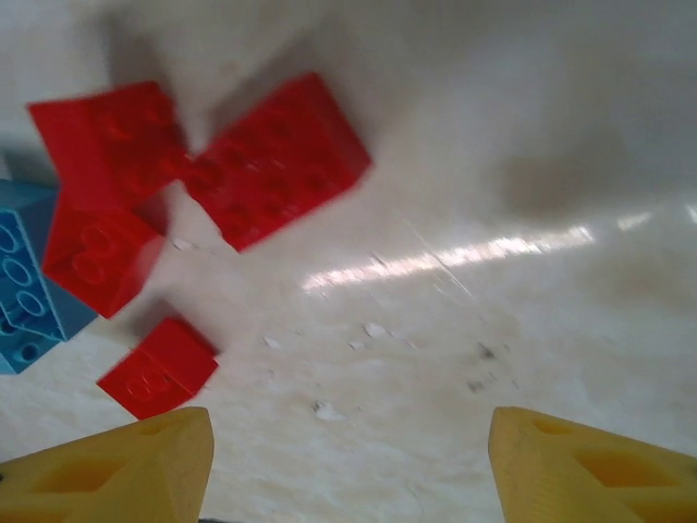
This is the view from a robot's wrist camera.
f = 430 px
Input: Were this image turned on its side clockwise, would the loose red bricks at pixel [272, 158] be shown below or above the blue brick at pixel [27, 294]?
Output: below
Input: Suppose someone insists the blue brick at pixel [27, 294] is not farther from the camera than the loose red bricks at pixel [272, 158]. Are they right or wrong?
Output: wrong
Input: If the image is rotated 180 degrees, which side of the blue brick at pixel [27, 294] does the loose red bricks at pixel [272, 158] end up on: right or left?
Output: left
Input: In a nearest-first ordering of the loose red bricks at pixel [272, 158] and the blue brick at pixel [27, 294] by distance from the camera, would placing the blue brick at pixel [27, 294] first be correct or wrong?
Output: wrong
